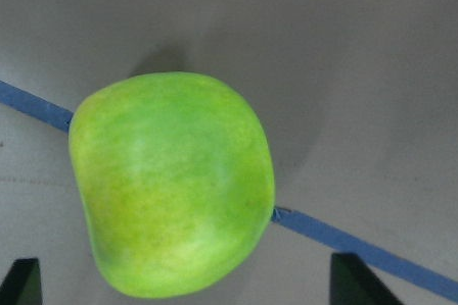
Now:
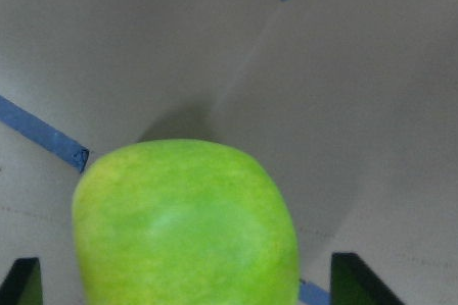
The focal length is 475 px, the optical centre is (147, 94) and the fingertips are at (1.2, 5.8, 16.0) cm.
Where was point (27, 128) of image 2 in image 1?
[20, 103]
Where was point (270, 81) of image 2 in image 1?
[234, 29]
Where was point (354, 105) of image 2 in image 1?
[311, 43]
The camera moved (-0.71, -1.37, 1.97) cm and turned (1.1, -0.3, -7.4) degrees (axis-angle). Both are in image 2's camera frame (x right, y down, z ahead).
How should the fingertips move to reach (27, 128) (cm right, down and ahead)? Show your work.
Match in image 1: (20, 103)
Lens distortion: small
Corrected for the turn = (20, 103) rotated by (-1.1, 0.3, 7.4) degrees = (22, 96)
Parallax in y = 96 - 128 = -32 px
Pixels from centre = 96 - 94 = 2 px
Depth = (focal length · move down - pixels from centre · move ahead) / parallax = (475 · (-1.37) - 2 · 1.97) / (-32) = (-650.75 - 3.94) / (-32) = -654.69 / (-32) = 20.5 cm
Right of the camera = (x - centre x) · depth / focal length = (27 - 147) · 20.5 / 475 = -5.2 cm
Down from the camera = (y - centre y) · depth / focal length = (128 - 94) · 20.5 / 475 = 1.5 cm
From the fingertips = (right, down, depth) - fingertips = (-5.2, 1.5, 20.5) - (1.2, 5.8, 16.0) = (-6.4, -4.3, 4.5) cm
Between the fingers? no
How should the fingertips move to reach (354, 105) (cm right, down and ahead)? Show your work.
Match in image 1: (311, 43)
Lens distortion: small
Corrected for the turn = (311, 43) rotated by (-1.1, 0.3, 7.4) degrees = (318, 74)
Parallax in x = 318 - 354 = -36 px
Pixels from centre = 318 - 147 = 171 px
Depth = (focal length · move right - pixels from centre · move ahead) / parallax = (475 · (-0.71) - 171 · 1.97) / (-36) = (-337.25 - 336.87) / (-36) = -674.12 / (-36) = 18.7 cm
Right of the camera = (x - centre x) · depth / focal length = (354 - 147) · 18.7 / 475 = 8.1 cm
Down from the camera = (y - centre y) · depth / focal length = (105 - 94) · 18.7 / 475 = 0.4 cm
From the fingertips = (right, down, depth) - fingertips = (8.1, 0.4, 18.7) - (1.2, 5.8, 16.0) = (6.9, -5.4, 2.7) cm
Between the fingers? no
